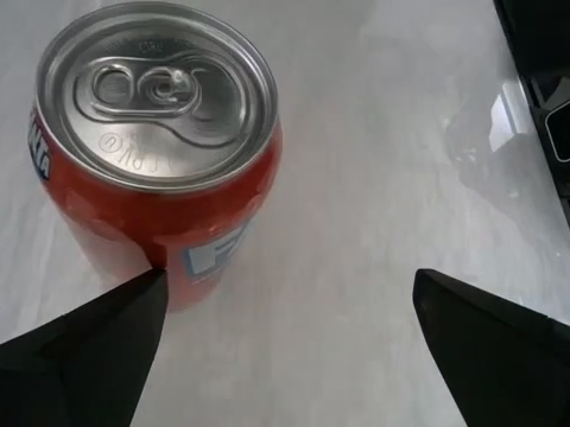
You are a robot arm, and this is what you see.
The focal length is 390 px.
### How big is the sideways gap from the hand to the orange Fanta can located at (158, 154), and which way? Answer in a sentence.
The lateral offset of the orange Fanta can located at (158, 154) from the gripper fingertips is 2.9 centimetres to the left.

